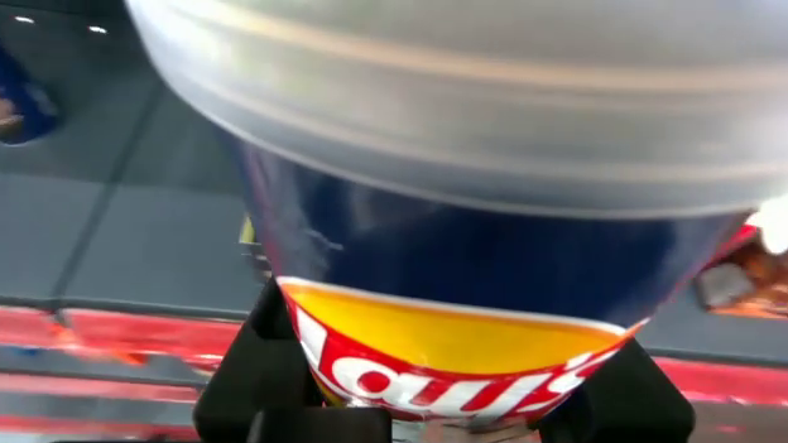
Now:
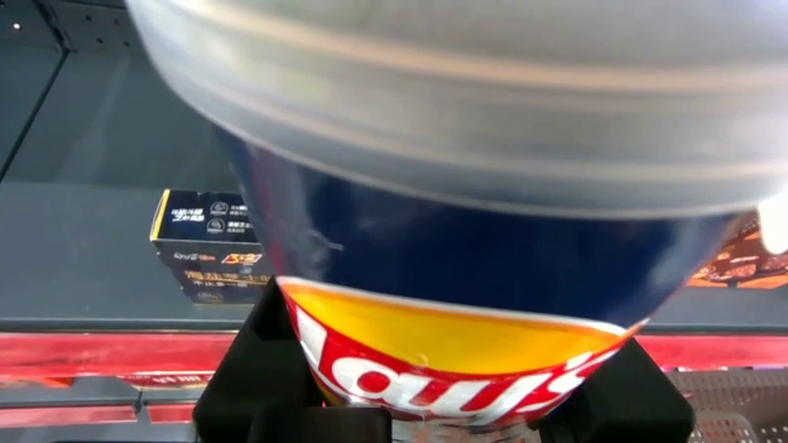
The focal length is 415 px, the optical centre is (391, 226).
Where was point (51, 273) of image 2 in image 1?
[147, 265]
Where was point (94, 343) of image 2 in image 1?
[180, 328]
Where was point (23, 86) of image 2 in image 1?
[128, 102]
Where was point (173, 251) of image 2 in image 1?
[256, 253]
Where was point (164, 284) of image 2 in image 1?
[240, 281]
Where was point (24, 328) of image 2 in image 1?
[127, 311]
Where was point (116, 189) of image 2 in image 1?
[201, 195]
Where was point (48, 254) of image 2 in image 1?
[146, 248]
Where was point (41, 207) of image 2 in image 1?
[140, 208]
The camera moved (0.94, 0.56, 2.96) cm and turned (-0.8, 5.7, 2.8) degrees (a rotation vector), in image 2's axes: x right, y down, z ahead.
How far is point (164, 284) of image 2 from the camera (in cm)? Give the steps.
Same point in image 1: (240, 281)
Lens distortion: small
Corrected for the turn = (240, 281) rotated by (0.8, -5.7, -2.8) degrees = (195, 286)
Shift in x = 195 - 164 = 31 px
Pixels from centre = 195 - 391 = -196 px
Depth = (focal length * move right - pixels from centre * move ahead) / shift = (415 * 0.94 - (-196) * 2.96) / 31 = (390.1 - (-580.16)) / 31 = 970.26 / 31 = 31.3 cm
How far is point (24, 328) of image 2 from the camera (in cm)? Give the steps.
Same point in image 1: (127, 311)
Lens distortion: small
Corrected for the turn = (127, 311) rotated by (0.8, -5.7, -2.8) degrees = (71, 326)
Shift in x = 71 - 24 = 47 px
Pixels from centre = 71 - 391 = -320 px
Depth = (focal length * move right - pixels from centre * move ahead) / shift = (415 * 0.94 - (-320) * 2.96) / 47 = (390.1 - (-947.2)) / 47 = 1337.3 / 47 = 28.5 cm
